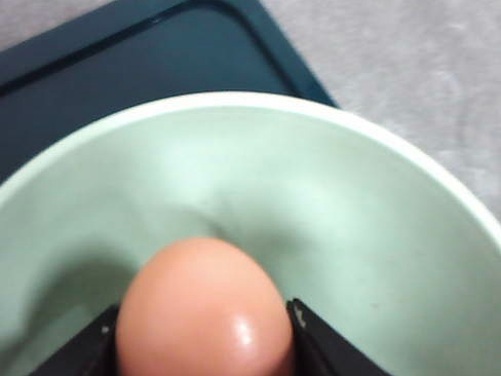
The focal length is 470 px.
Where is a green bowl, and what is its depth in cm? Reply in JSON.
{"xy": [362, 229], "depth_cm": 13.5}
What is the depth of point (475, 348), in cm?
12.1
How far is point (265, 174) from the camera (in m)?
0.135
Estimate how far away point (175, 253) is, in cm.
11.0
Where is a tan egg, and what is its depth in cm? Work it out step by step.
Location: (204, 332)
Edge pixels: (116, 344), (292, 344)
Span in pixels = 292 − 116 = 176 px
Physical span ≈ 3.9 cm
Depth = focal length × physical span ÷ span in pixels = 470 × 3.9 ÷ 176 = 10.4 cm
